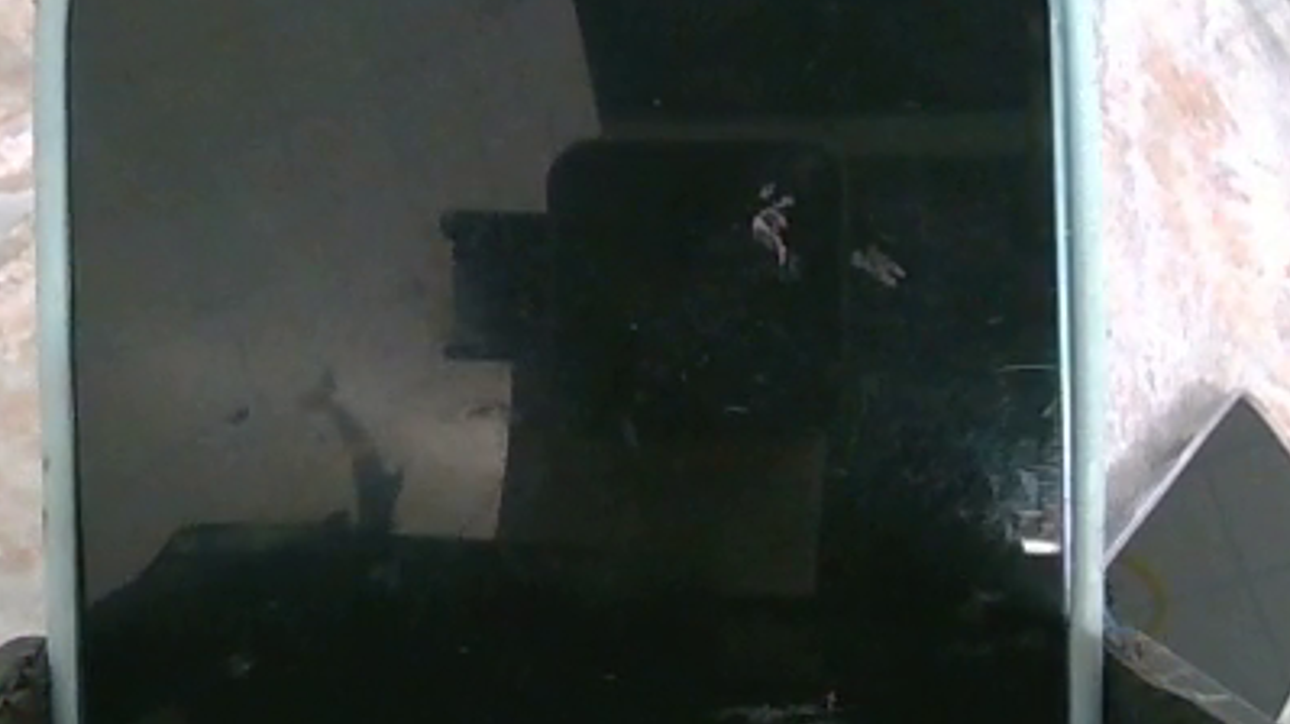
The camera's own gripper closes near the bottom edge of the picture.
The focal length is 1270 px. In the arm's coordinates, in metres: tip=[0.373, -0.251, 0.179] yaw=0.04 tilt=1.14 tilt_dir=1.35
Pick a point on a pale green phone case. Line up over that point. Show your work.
Pale green phone case: at (56, 460)
Going straight down, the gripper lands at: (573, 707)
Error right in the picture: about -0.039 m
Error up in the picture: about 0.014 m
Picture right, in the arm's axes = (cos(yaw), sin(yaw)) = (cos(0.04), sin(0.04)) = (0.999, 0.040)
Picture up, in the arm's axes = (-sin(yaw), cos(yaw)) = (-0.040, 0.999)
Move = error right * picture right + error up * picture up = -0.039 * (0.999, 0.040) + 0.014 * (-0.040, 0.999) = (-0.040, 0.012) m
Target = tip + move = (0.373, -0.251) + (-0.040, 0.012) = (0.333, -0.239) m
Length of the move = sqrt((-0.040)^2 + 0.012^2) = 0.042 m
Lined up to begin with (within 0.02 m)? 0.042 >= 0.02, so no
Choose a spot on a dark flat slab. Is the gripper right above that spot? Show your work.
Dark flat slab: at (1233, 541)
Going straight down, the gripper lands at: (573, 707)
Error right in the picture: about 0.331 m
Error up in the picture: about 0.128 m
Picture right, in the arm's axes = (cos(yaw), sin(yaw)) = (cos(0.04), sin(0.04)) = (0.999, 0.040)
Picture up, in the arm's axes = (-sin(yaw), cos(yaw)) = (-0.040, 0.999)
Move = error right * picture right + error up * picture up = 0.331 * (0.999, 0.040) + 0.128 * (-0.040, 0.999) = (0.326, 0.141) m
Target = tip + move = (0.373, -0.251) + (0.326, 0.141) = (0.699, -0.110) m
Length of the move = sqrt(0.326^2 + 0.141^2) = 0.355 m
Lined up (within 0.02 m)? 0.355 >= 0.02, so no
